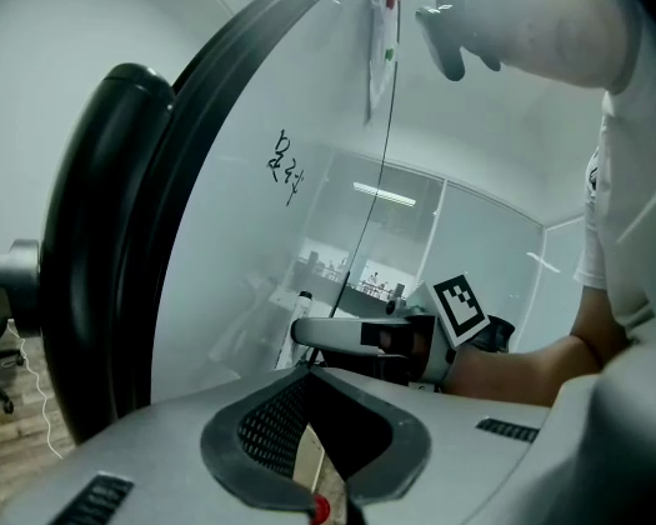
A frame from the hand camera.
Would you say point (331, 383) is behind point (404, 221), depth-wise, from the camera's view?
No
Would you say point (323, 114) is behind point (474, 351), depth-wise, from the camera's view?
No
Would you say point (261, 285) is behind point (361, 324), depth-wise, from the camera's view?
No
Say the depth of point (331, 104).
The camera is 13.3 centimeters from point (331, 104).
